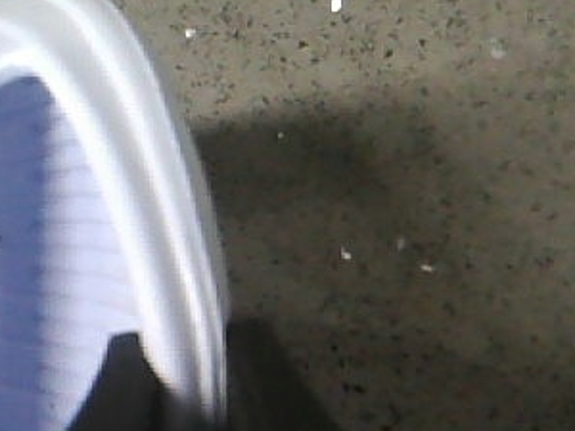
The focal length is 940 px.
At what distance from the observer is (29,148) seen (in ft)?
0.460

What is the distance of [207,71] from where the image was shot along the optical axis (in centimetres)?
31.9

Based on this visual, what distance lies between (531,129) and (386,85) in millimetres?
47

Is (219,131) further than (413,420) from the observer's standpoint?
Yes

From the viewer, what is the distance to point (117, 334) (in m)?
0.111

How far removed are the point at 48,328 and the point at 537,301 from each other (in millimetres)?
133

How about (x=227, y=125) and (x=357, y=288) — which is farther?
(x=227, y=125)

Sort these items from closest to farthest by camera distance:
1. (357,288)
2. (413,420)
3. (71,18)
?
(71,18) → (413,420) → (357,288)

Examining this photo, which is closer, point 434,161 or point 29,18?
point 29,18

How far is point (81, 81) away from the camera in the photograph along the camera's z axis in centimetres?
11.2

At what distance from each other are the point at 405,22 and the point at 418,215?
6.5 cm

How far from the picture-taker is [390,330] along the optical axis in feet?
0.817

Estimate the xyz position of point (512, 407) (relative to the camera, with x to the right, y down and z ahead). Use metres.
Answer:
(0.051, 0.044, 0.228)

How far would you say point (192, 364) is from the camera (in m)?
0.102

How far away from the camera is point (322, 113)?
28.8 centimetres

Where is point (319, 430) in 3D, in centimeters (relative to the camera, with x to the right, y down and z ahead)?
(0.3, 2.0, 9.1)

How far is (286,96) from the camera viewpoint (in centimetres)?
29.7

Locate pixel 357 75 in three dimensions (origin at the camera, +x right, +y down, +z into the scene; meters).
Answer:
(0.021, -0.043, 0.287)

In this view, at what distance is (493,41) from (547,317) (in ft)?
0.269

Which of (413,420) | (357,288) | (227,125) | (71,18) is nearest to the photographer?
(71,18)

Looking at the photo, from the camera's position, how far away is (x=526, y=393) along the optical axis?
0.227 m

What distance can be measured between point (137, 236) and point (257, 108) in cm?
20.0

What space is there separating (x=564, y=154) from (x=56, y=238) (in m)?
0.149
